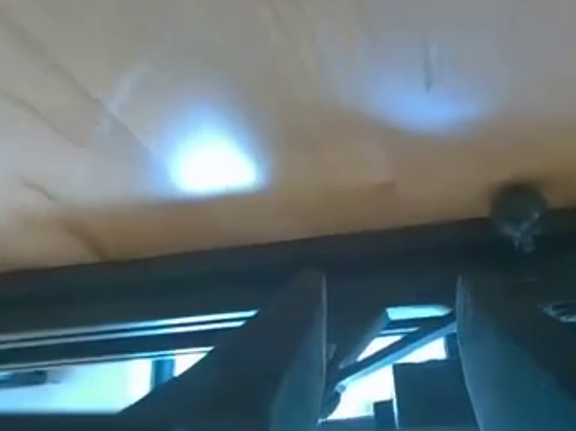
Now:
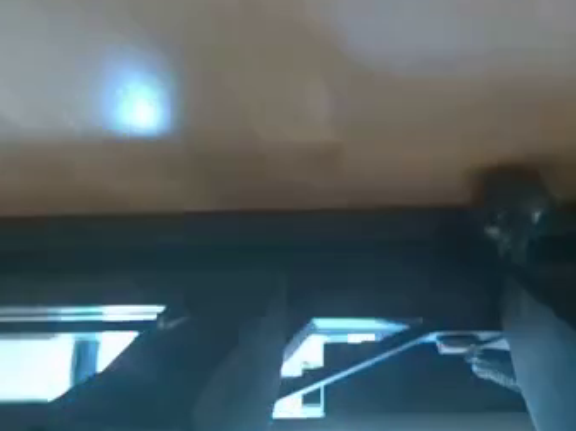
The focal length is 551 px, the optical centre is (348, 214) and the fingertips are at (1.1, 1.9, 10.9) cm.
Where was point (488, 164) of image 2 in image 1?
[498, 185]
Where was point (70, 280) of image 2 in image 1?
[203, 296]
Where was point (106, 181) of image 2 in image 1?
[228, 222]
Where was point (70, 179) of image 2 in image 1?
[204, 223]
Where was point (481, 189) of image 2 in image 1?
[495, 204]
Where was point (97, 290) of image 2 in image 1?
[223, 301]
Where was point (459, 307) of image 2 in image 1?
[490, 290]
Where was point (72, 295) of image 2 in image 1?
[206, 306]
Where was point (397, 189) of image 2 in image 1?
[433, 209]
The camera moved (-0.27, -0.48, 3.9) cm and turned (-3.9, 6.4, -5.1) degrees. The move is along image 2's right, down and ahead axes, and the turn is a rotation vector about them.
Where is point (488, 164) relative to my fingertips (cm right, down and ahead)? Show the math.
Match in image 1: (498, 185)
Lens distortion: small
Without the rotation = (498, 185) rotated by (3.9, -6.4, 5.1) degrees = (438, 159)
Parallax in x = 438 - 488 = -50 px
Pixels from centre = 438 - 348 = 90 px
Depth = (focal length * move right - pixels from centre * move ahead) / parallax = (551 * (-0.27) - 90 * 3.9) / (-50) = (-148.77 - 351) / (-50) = -499.77 / (-50) = 10.0 cm
Right of the camera = (x - centre x) * depth / focal length = (488 - 348) * 10.0 / 551 = 2.5 cm
Down from the camera = (y - centre y) * depth / focal length = (164 - 214) * 10.0 / 551 = -0.9 cm
Offset = (right, down, depth) - fingertips = (2.5, -0.9, 10.0) - (1.1, 1.9, 10.9) = (1.4, -2.8, -0.9) cm
Would closing now pinch that exact spot? no
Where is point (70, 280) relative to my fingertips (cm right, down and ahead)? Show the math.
Match in image 1: (203, 296)
Lens distortion: small
Without the rotation = (203, 296) rotated by (3.9, -6.4, 5.1) degrees = (131, 244)
Parallax in x = 131 - 70 = 61 px
Pixels from centre = 131 - 348 = -217 px
Depth = (focal length * move right - pixels from centre * move ahead) / parallax = (551 * (-0.27) - (-217) * 3.9) / 61 = (-148.77 - (-846.3)) / 61 = 697.53 / 61 = 11.4 cm
Right of the camera = (x - centre x) * depth / focal length = (70 - 348) * 11.4 / 551 = -5.8 cm
Down from the camera = (y - centre y) * depth / focal length = (280 - 214) * 11.4 / 551 = 1.4 cm
Offset = (right, down, depth) - fingertips = (-5.8, 1.4, 11.4) - (1.1, 1.9, 10.9) = (-6.9, -0.5, 0.5) cm
Would closing now pinch that exact spot? no
